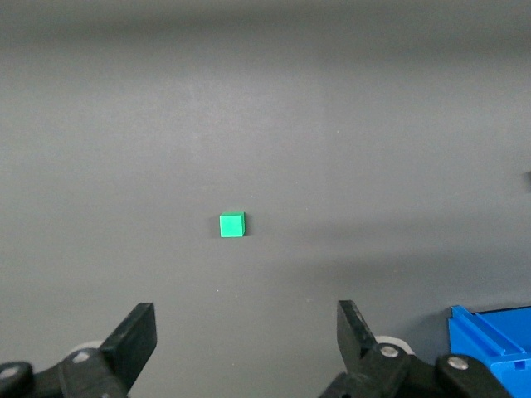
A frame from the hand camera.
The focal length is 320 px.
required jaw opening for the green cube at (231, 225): 4cm.
